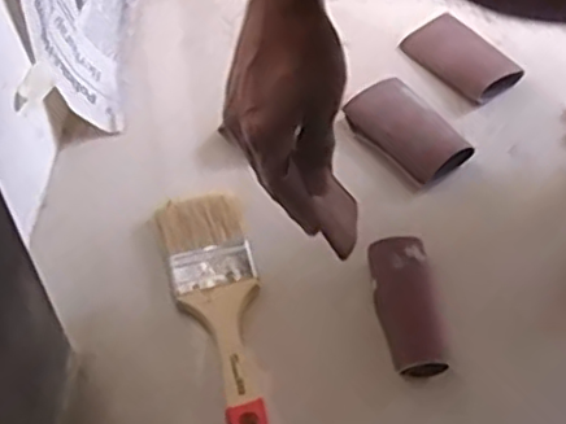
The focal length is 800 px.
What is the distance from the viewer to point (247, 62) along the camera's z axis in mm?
463

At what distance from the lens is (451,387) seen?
524 mm

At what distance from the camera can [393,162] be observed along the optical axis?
2.079 ft

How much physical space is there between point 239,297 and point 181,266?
47mm

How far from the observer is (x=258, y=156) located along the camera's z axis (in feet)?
1.515

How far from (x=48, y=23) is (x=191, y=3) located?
0.595 ft

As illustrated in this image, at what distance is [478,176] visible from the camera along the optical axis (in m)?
0.634

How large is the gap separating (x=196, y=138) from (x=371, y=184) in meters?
0.151

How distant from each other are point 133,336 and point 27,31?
0.764 feet

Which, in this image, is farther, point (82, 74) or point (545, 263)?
point (82, 74)

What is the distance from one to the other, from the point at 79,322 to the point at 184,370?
0.080m

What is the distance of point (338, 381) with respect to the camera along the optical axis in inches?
20.96

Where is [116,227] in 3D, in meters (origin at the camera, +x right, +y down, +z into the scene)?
(-0.125, 0.011, 0.604)

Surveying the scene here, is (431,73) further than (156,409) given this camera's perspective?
Yes

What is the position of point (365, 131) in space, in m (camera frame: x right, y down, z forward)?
(0.067, -0.065, 0.643)

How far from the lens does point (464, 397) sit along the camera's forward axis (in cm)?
51.9

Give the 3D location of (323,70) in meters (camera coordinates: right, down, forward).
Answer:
(0.023, -0.078, 0.439)

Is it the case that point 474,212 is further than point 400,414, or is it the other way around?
point 474,212

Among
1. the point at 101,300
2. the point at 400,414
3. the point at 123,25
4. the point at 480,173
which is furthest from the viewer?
the point at 123,25

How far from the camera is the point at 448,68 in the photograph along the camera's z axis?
68.7 cm

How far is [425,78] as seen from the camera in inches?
27.04

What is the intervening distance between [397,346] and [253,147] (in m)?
0.176

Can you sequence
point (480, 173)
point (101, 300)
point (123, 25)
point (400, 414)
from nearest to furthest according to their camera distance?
point (400, 414), point (101, 300), point (480, 173), point (123, 25)
